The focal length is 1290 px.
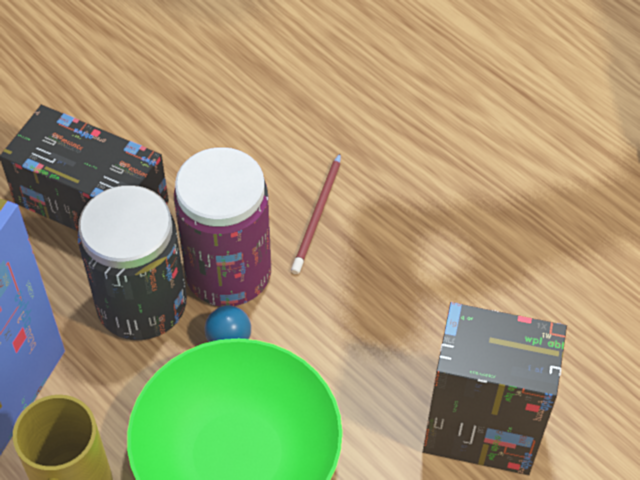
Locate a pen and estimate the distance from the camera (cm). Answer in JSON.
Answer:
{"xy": [316, 216], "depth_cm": 126.2}

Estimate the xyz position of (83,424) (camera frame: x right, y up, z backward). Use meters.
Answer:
(-0.197, -0.154, -1.075)

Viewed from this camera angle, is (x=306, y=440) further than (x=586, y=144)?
No

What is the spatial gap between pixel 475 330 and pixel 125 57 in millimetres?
559

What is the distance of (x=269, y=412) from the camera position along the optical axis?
45.19 inches

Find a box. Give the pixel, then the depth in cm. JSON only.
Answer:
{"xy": [74, 165], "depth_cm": 120.7}

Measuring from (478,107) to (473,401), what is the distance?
419 mm

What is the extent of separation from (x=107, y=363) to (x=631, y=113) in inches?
23.57

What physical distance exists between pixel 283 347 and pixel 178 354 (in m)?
0.097

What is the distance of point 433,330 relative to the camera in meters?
1.201

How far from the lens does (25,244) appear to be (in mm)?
1029

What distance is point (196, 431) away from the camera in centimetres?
113.8

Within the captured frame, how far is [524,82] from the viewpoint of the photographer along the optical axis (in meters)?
1.370

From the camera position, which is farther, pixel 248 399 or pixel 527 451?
pixel 248 399

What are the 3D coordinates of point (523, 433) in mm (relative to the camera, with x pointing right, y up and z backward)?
(167, -159, -1058)

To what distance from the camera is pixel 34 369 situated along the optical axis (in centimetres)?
113.3

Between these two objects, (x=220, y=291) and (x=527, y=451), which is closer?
(x=527, y=451)

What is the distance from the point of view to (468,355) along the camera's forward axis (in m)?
1.013

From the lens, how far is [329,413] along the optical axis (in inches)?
43.86
